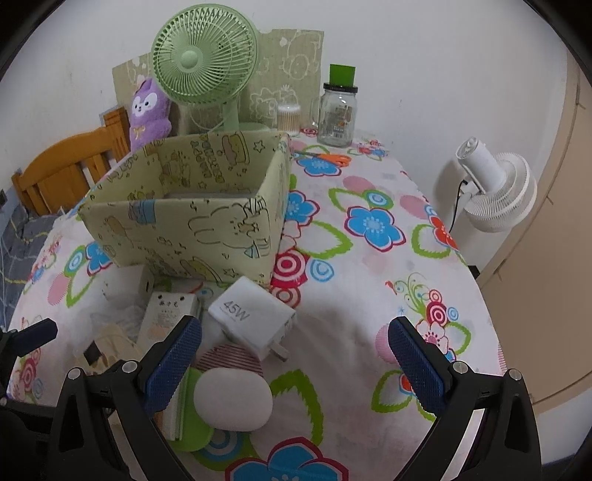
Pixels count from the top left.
Tell me the distance between the camera and the point at <460, 349>. In centimetres, please.
Answer:
16.4 cm
what is distance of the point at <113, 165> to the camera
In centimetres, please.
Answer:
55.4 cm
is the camera less than 24 cm away from the point at <243, 208>
Answer:
Yes
